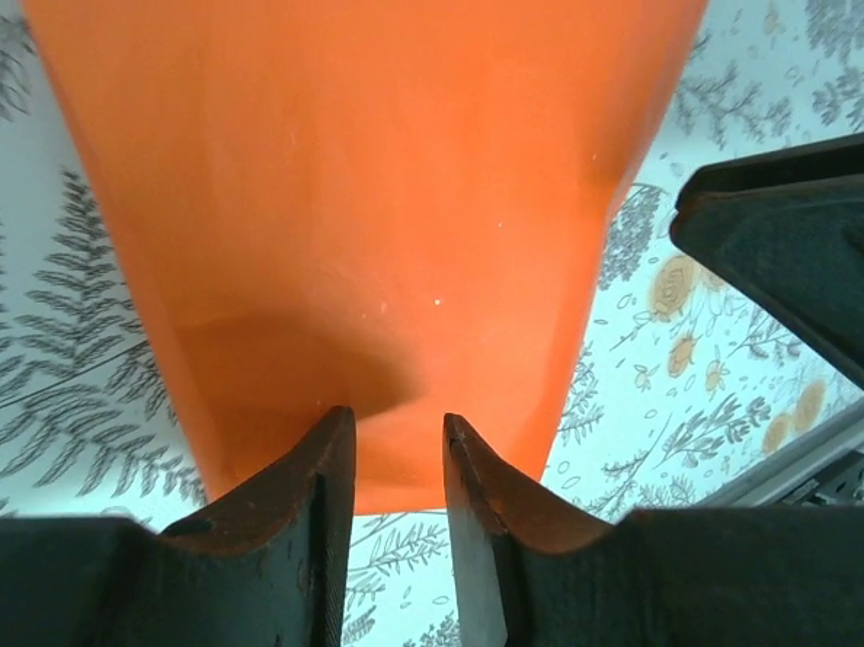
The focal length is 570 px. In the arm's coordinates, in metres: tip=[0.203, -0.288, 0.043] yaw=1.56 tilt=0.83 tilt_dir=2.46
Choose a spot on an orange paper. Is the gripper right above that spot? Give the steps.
Orange paper: at (361, 195)
Where the gripper would land: (354, 398)
Gap right in the image ~ 0.001 m
Gap up in the image ~ 0.058 m
Image right, in the arm's axes = (cos(yaw), sin(yaw)) = (cos(1.56), sin(1.56)) = (0.011, 1.000)
Image up, in the arm's axes = (-sin(yaw), cos(yaw)) = (-1.000, 0.011)
Move = gap right * image right + gap up * image up = 0.001 * (0.011, 1.000) + 0.058 * (-1.000, 0.011) = (-0.058, 0.002) m
Target = tip + move = (0.203, -0.288) + (-0.058, 0.002) = (0.145, -0.286) m
Distance to move = sqrt((-0.058)**2 + 0.002**2) = 0.058 m
Lined up (within 0.02 m)? 0.058 >= 0.02, so no
